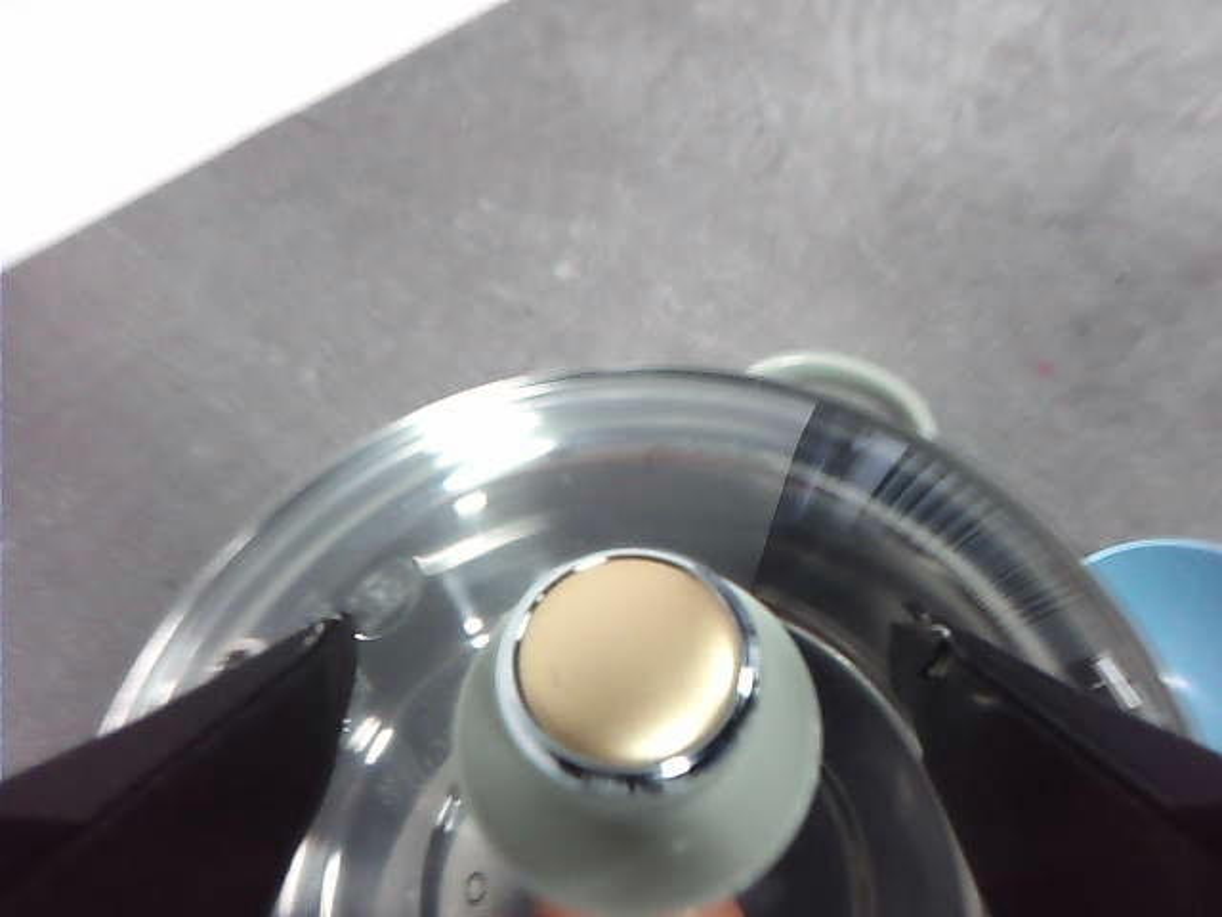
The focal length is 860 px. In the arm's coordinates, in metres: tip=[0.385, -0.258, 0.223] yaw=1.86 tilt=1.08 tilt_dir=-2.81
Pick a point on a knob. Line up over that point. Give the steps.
Knob: at (631, 669)
Where the gripper would land: (634, 688)
Offset right in the image ≈ -0.001 m
Offset up in the image ≈ 0.003 m
Image right, in the arm's axes = (cos(yaw), sin(yaw)) = (cos(1.86), sin(1.86)) = (-0.285, 0.958)
Image up, in the arm's axes = (-sin(yaw), cos(yaw)) = (-0.958, -0.285)
Move = offset right · image right + offset up · image up = -0.001 · (-0.285, 0.958) + 0.003 · (-0.958, -0.285) = (-0.003, -0.002) m
Goal = tip + move = (0.385, -0.258) + (-0.003, -0.002) = (0.382, -0.260) m
Length of the move = √((-0.003)² + (-0.002)²) = 0.004 m
Lined up before moving (within 0.02 m)? 0.004 < 0.02, so yes
